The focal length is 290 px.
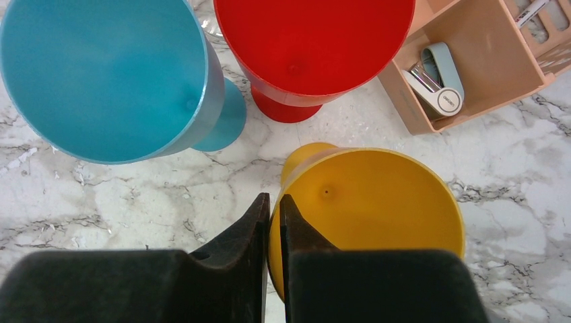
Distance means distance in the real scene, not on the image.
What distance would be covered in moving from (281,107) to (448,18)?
0.520ft

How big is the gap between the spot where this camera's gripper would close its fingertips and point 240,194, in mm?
143

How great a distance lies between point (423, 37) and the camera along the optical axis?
0.912 ft

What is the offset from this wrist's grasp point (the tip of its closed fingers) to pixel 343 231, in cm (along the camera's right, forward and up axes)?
(4.0, 3.0, -2.3)

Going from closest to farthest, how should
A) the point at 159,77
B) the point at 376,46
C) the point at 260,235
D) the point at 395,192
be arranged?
1. the point at 260,235
2. the point at 376,46
3. the point at 395,192
4. the point at 159,77

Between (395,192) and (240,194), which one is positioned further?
(240,194)

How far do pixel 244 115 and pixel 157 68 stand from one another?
0.099 m

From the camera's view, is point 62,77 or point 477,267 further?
point 477,267

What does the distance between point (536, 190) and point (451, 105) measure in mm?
140

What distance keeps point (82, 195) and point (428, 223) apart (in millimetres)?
302

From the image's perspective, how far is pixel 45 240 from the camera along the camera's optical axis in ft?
0.927

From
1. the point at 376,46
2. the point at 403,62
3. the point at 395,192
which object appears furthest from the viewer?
the point at 403,62

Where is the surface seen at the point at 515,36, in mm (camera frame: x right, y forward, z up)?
(158, 200, 88)

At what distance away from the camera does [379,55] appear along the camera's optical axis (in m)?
0.128

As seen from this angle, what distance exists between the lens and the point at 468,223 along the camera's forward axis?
0.963ft

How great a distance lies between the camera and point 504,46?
8.31 inches

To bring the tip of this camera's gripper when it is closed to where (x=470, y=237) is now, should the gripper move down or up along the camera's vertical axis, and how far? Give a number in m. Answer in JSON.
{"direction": "down", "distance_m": 0.057}

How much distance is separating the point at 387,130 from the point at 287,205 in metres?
0.196

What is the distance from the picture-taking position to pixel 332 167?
0.567 ft

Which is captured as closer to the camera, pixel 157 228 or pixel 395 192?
pixel 395 192

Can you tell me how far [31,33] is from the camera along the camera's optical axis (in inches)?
4.83

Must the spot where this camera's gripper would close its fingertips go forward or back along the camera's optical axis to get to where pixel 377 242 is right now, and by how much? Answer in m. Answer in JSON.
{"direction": "forward", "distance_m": 0.020}

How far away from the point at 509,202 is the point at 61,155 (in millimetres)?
447

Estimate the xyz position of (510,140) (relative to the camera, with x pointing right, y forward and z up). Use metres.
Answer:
(0.225, 0.291, 0.023)

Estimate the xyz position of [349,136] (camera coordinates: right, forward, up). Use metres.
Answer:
(0.061, 0.286, 0.026)

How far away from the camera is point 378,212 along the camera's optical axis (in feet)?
0.552

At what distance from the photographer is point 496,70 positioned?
0.750 feet
